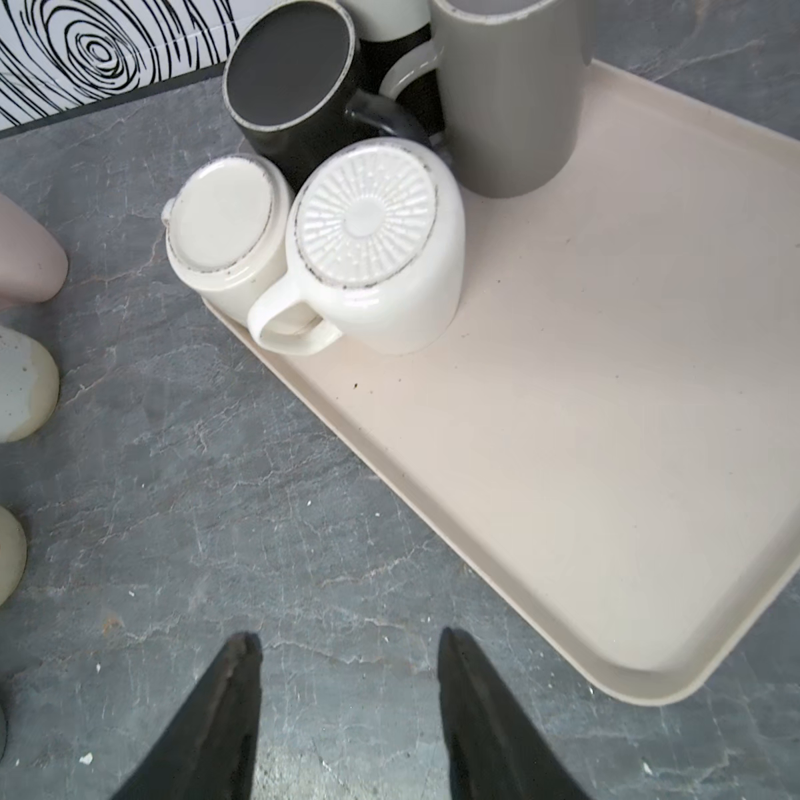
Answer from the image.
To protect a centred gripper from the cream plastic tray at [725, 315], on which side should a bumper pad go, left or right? Right.
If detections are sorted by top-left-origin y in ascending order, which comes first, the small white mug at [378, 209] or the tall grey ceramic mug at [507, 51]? The tall grey ceramic mug.
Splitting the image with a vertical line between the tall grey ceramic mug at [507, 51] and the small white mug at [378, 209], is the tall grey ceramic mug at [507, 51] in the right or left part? Right.
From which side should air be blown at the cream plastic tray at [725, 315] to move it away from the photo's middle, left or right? Left.
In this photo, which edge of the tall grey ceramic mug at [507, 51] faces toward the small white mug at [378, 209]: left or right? Left.
